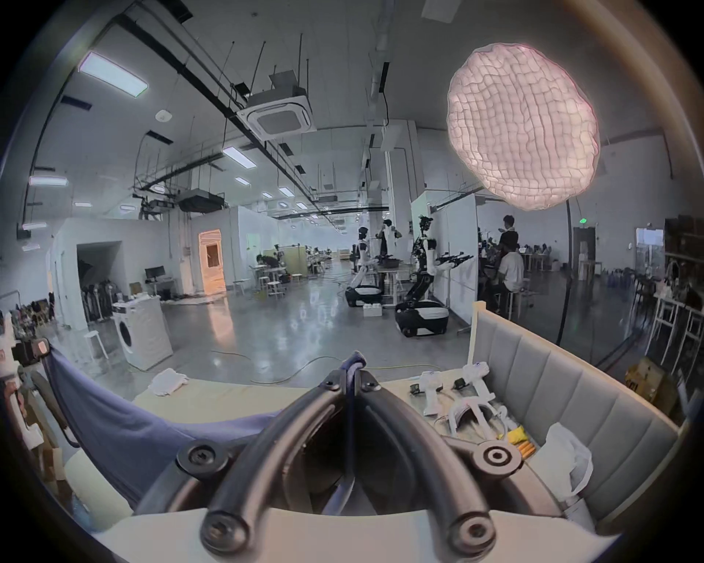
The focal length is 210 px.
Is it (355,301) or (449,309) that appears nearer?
(449,309)

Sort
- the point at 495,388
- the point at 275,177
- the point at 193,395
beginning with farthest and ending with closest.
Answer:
the point at 275,177 > the point at 193,395 > the point at 495,388

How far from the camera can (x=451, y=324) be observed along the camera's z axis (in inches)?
109.18

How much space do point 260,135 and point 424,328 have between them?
386.5cm

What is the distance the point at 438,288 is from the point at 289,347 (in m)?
2.90

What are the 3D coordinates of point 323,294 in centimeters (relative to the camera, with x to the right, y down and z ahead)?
(-75.2, 32.6, 542.3)

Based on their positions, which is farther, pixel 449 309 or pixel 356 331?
pixel 449 309

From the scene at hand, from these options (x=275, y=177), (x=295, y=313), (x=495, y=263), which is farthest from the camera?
(x=275, y=177)

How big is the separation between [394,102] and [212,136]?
5.28 m

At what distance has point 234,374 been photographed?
1.84m

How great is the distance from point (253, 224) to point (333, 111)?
4.56m

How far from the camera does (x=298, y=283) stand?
6.85 meters

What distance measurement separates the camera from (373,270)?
13.162 ft

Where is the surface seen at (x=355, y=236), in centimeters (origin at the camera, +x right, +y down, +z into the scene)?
(10.2, -162.3, 730.6)

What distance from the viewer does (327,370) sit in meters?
1.96

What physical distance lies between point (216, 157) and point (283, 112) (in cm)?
271.3

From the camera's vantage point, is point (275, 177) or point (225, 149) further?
point (275, 177)

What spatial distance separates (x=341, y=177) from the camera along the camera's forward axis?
295.08 inches

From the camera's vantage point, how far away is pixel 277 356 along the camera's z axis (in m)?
2.28

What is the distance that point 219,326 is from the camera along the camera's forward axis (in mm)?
3289

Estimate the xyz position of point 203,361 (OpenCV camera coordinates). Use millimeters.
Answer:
(-1817, 982, 2005)

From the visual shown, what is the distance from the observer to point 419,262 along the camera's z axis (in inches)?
102.59

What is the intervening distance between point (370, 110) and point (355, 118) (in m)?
1.66
